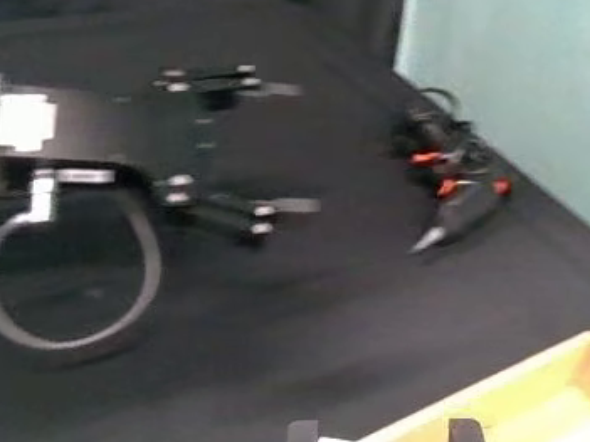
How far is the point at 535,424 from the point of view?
0.352 meters

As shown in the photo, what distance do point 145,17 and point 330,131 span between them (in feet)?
0.936

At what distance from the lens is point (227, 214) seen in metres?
0.319

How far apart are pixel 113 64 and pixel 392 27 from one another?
522 mm

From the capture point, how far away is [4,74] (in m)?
0.602

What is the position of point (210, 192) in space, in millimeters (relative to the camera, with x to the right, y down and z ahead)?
(-40, -14, 320)

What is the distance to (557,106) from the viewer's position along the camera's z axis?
0.849 m

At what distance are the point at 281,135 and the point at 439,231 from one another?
170 mm

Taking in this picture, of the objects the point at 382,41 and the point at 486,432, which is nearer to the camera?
the point at 486,432

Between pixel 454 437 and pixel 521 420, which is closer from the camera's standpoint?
pixel 454 437

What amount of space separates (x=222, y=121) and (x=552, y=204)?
0.919ft

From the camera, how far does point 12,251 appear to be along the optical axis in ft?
1.368

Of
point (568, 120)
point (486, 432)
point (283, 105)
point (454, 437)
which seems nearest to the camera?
point (454, 437)

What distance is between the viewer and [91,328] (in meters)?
0.376

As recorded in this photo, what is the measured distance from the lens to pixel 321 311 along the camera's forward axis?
1.328ft

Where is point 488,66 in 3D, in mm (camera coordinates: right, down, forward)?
(283, -227, 951)

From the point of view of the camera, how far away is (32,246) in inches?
16.56

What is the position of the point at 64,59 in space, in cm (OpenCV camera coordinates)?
(-21.6, -15.3, 63.5)

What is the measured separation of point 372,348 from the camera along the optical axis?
15.18 inches

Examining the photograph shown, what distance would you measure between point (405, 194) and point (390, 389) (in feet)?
0.613

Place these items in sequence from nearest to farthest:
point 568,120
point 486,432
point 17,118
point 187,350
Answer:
point 17,118
point 486,432
point 187,350
point 568,120

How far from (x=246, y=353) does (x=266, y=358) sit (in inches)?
0.46

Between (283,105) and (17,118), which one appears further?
(283,105)
